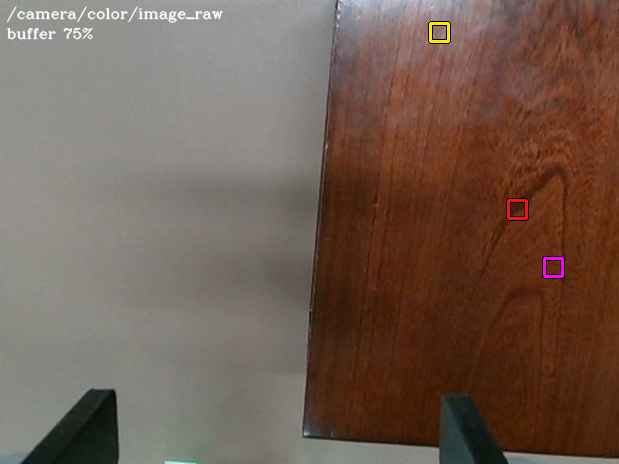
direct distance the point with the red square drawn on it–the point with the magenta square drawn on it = 53 mm
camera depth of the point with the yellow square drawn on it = 341 mm
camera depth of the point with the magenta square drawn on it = 390 mm
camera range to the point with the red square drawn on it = 377 mm
